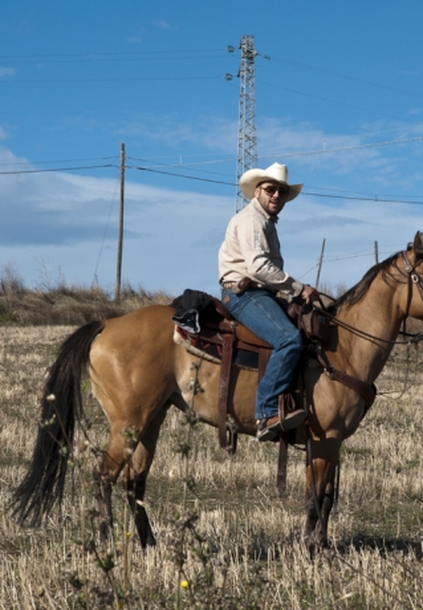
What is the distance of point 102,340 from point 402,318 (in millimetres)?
2562

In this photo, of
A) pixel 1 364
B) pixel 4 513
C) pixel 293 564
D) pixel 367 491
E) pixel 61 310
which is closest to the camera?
pixel 293 564

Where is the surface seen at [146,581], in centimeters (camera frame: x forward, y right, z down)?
(502, -38, 163)

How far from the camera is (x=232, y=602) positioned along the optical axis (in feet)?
11.6

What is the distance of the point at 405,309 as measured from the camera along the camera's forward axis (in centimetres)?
717

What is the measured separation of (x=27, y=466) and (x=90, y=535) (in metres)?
7.31

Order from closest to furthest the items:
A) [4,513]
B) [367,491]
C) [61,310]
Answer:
[4,513]
[367,491]
[61,310]

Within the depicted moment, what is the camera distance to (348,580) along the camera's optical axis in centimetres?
572

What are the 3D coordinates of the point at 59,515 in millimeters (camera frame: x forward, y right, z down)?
(7640, -1359, 1877)

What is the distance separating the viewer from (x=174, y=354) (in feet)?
23.0

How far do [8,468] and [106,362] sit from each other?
3.54 meters

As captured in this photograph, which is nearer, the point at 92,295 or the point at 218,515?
the point at 218,515

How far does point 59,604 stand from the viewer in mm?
4850

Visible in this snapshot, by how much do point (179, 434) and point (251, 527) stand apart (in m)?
4.45

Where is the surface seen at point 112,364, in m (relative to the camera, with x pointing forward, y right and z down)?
(6.99, -0.82, 0.48)

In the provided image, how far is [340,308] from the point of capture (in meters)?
7.36

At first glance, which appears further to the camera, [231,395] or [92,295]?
[92,295]

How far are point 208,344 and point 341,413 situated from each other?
1201 millimetres

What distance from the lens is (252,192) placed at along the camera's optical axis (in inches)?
283

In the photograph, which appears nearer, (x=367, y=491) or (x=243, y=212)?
(x=243, y=212)

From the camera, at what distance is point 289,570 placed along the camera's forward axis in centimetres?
592

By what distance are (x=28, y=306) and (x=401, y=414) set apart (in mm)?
19551

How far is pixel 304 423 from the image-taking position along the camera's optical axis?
6.77 metres
